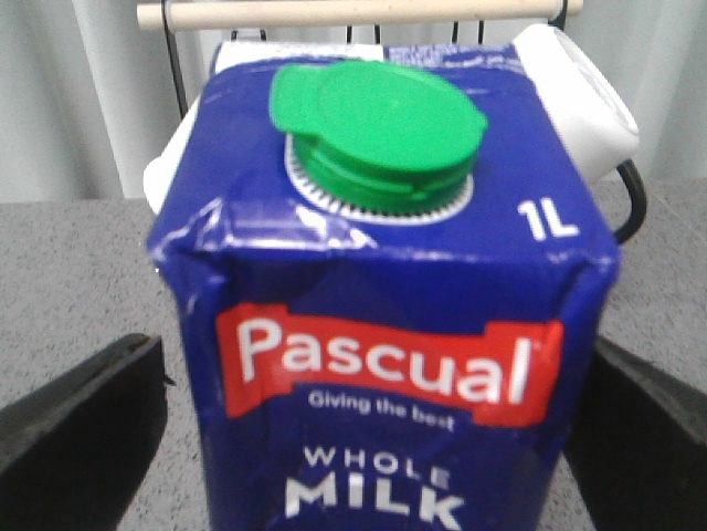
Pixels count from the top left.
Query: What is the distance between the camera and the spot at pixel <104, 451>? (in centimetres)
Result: 8.1 centimetres
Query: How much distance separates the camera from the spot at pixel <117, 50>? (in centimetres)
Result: 41.6 centimetres
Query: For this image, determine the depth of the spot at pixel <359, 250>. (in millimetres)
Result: 77 millimetres
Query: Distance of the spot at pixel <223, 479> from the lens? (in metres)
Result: 0.101 metres
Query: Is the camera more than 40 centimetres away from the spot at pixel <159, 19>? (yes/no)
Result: No
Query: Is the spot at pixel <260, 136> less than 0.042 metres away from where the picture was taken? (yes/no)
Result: No
